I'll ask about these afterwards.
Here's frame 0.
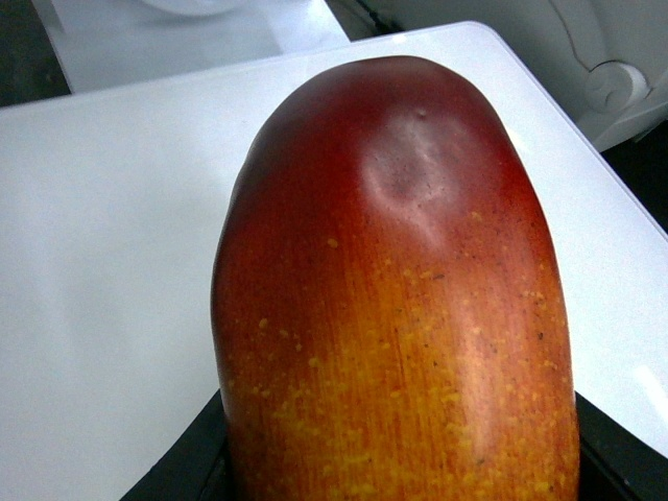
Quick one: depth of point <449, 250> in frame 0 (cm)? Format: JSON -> {"result_cm": 6.2}
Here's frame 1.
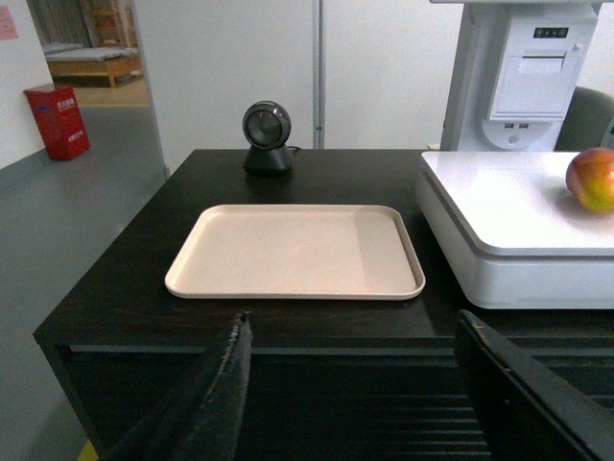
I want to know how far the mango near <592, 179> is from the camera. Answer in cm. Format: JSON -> {"result_cm": 40.2}
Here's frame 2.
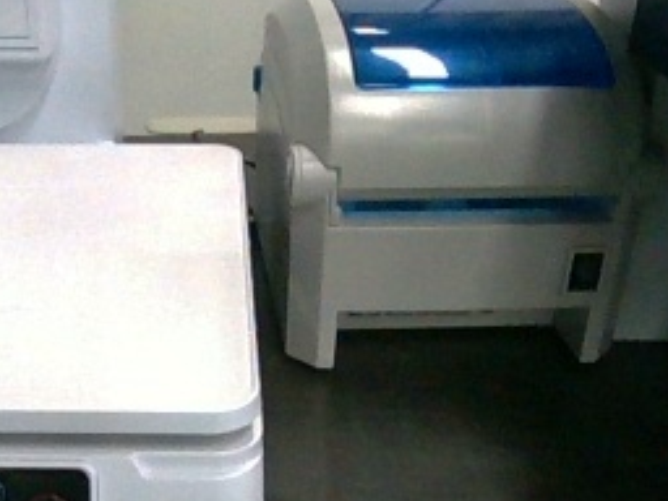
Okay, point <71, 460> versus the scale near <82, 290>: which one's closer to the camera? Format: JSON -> {"result": "point <71, 460>"}
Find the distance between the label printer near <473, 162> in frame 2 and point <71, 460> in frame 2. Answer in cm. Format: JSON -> {"result_cm": 25.6}
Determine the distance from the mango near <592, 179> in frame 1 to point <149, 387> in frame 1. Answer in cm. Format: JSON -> {"result_cm": 52.8}
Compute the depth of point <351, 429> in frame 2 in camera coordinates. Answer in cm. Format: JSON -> {"result_cm": 51.4}
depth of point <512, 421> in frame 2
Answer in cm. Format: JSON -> {"result_cm": 53.1}
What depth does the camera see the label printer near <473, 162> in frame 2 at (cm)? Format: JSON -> {"result_cm": 52.8}
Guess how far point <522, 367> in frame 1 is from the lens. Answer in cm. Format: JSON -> {"result_cm": 7.3}
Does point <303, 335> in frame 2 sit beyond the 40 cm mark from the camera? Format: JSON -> {"result": true}
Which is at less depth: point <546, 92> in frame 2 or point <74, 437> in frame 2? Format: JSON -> {"result": "point <74, 437> in frame 2"}
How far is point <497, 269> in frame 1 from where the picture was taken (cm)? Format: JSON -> {"result_cm": 37.3}
